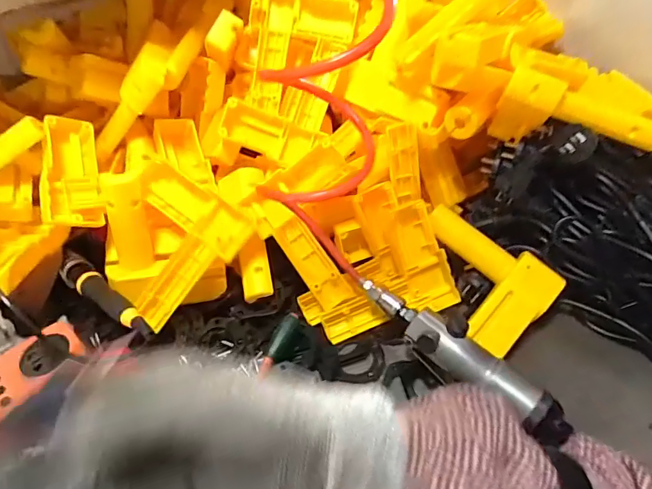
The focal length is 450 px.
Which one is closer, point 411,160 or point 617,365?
point 617,365

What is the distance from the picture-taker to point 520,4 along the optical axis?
21.33 inches

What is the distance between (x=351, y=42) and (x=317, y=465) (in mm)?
439

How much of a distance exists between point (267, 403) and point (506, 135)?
1.319 feet

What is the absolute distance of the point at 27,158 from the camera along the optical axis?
1.490ft

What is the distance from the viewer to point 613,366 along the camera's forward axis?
0.411 metres

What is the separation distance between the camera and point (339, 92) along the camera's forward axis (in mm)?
518

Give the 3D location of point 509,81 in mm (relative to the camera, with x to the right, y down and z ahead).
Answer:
(169, -150, 416)

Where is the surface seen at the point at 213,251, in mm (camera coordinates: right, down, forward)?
(-111, 7, 444)

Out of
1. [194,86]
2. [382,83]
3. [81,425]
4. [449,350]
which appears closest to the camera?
[81,425]

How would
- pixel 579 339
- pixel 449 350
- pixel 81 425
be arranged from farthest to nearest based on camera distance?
pixel 579 339 > pixel 449 350 > pixel 81 425

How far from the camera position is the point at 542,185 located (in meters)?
0.478

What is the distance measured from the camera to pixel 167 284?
0.436m

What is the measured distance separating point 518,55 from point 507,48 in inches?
0.47

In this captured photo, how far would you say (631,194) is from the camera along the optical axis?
0.421 meters

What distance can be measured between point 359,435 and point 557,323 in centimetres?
31.8

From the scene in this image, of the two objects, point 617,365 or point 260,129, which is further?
point 260,129

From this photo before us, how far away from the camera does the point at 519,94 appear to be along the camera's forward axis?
0.418 m

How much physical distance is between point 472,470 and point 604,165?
35.8cm

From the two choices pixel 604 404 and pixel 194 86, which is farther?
pixel 194 86

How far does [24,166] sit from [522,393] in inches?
20.20

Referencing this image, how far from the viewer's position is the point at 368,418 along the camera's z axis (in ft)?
0.744

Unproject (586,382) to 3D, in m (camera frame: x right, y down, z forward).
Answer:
(0.237, 0.125, 0.410)
